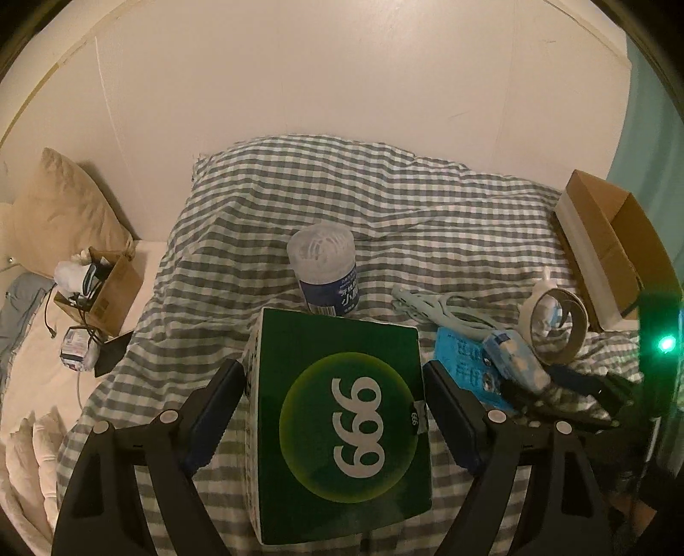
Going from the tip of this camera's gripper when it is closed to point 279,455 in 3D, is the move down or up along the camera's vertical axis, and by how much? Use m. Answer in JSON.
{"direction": "down", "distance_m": 0.023}

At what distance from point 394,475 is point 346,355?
2.12 inches

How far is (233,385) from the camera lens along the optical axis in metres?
0.10

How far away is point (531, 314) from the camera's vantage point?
0.22 metres

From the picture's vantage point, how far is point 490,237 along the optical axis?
31.3cm

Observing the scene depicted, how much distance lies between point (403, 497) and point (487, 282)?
27.3 cm

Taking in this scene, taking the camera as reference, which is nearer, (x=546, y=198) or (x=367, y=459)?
(x=367, y=459)

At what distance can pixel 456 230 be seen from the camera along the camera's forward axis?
1.062ft

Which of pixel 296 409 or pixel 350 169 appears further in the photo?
pixel 350 169

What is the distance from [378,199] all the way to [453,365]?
238 millimetres

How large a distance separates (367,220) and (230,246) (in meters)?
0.17

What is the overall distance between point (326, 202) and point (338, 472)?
0.979 feet

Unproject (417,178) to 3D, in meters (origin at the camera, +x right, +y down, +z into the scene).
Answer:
(0.126, -0.165, 0.351)

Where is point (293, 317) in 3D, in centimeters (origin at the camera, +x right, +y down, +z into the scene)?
(-1.6, 1.1, 10.6)

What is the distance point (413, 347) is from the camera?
0.367 feet

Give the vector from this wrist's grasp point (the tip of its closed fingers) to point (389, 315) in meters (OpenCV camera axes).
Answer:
(0.058, -0.008, 0.132)

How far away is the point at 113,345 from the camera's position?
1.213 ft

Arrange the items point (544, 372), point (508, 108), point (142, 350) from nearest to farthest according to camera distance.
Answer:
point (544, 372)
point (142, 350)
point (508, 108)

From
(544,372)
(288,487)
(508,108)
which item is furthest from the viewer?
(508,108)

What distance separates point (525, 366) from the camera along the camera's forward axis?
0.17m

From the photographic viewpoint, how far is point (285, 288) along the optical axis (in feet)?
0.93

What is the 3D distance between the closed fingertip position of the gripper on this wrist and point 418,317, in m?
0.15

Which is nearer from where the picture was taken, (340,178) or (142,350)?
(142,350)

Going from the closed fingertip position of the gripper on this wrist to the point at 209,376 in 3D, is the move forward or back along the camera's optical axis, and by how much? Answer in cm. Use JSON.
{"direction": "forward", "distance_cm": 7.0}

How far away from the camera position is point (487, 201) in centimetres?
33.3

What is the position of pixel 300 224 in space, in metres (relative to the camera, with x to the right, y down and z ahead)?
(-0.038, -0.077, 0.300)

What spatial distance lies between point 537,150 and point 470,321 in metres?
0.39
